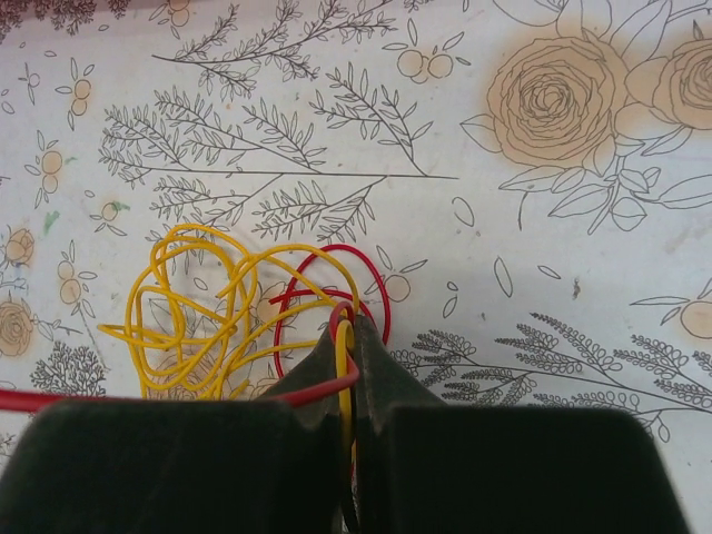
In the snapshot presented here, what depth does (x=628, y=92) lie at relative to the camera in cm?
12.8

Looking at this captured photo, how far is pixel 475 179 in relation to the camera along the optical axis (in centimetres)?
14.2

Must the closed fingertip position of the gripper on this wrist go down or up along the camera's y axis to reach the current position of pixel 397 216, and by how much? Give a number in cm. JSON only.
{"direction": "up", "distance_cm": 3.8}

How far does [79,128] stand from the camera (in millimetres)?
195

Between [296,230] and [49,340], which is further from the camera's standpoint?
[49,340]

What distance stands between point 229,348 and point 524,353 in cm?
10.7

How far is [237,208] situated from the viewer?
16.9cm

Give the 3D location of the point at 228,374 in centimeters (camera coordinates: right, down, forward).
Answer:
(-4.9, 4.0, 16.9)

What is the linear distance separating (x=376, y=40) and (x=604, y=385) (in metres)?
0.135

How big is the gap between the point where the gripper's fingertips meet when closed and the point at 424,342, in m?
0.025

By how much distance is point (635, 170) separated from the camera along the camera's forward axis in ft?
0.417

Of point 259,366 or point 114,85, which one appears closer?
point 259,366

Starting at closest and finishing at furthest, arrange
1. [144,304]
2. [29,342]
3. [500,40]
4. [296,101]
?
[500,40] < [296,101] < [144,304] < [29,342]

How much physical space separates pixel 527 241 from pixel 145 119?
161mm

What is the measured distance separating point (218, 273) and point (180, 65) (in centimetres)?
8.8

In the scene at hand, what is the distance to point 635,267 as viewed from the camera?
0.127m

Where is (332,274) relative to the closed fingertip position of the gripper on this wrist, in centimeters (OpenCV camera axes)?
(-0.7, -1.8, 0.7)

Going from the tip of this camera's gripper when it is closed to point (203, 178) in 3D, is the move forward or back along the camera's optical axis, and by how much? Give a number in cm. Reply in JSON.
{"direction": "forward", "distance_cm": 2.5}

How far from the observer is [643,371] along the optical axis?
0.126 metres

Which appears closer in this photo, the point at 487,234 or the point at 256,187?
the point at 487,234

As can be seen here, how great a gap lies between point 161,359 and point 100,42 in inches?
5.62

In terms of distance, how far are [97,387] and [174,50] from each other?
14.8 centimetres

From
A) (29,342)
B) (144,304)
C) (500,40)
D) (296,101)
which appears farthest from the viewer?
(29,342)

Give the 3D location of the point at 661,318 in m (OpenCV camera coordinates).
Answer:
(0.088, 0.014, 0.125)

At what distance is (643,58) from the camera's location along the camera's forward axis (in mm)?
127

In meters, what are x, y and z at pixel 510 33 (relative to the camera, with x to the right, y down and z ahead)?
(0.049, -0.076, 0.138)

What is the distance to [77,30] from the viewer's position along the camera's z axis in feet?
0.644
